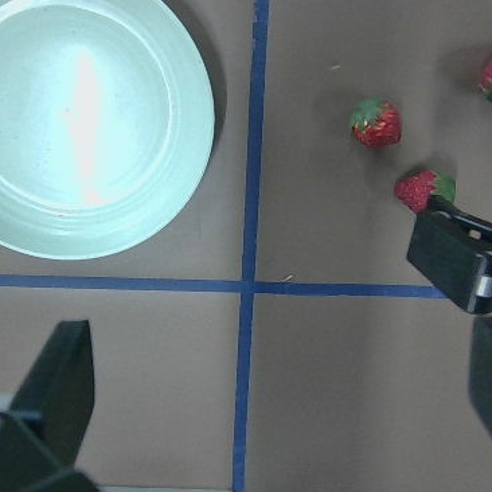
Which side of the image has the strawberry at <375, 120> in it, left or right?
right
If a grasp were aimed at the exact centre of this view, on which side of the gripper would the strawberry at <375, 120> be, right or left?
right
